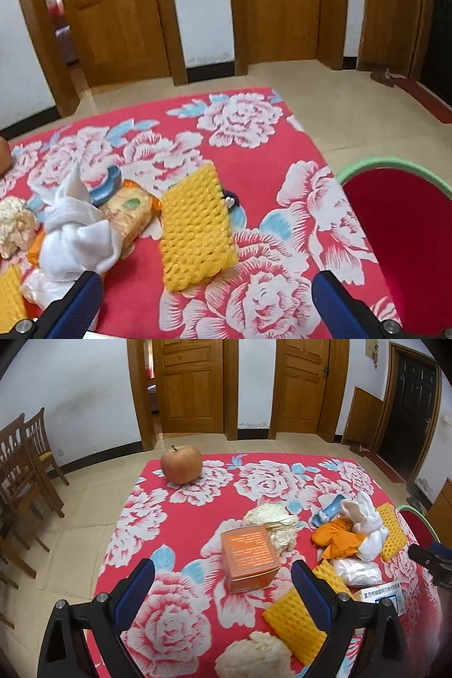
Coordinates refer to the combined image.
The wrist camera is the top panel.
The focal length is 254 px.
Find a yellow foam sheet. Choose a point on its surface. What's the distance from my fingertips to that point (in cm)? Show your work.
Where the fingertips would meet: pixel (208, 270), depth ~ 12.9 cm
Yellow foam sheet: pixel (197, 227), depth ~ 17.6 cm
Ahead = object depth - fingertip depth = 17.6 - 12.9 = 4.7 cm
Right of the fingertips ~ -0.7 cm
Down from the fingertips ~ -1.8 cm
Distance = sqrt(ahead**2 + right**2 + down**2) = sqrt(4.7**2 + (-0.7)**2 + (-1.8)**2) = 5.1 cm
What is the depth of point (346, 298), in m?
0.081
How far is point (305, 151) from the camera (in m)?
0.257
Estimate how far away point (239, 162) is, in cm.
25.5
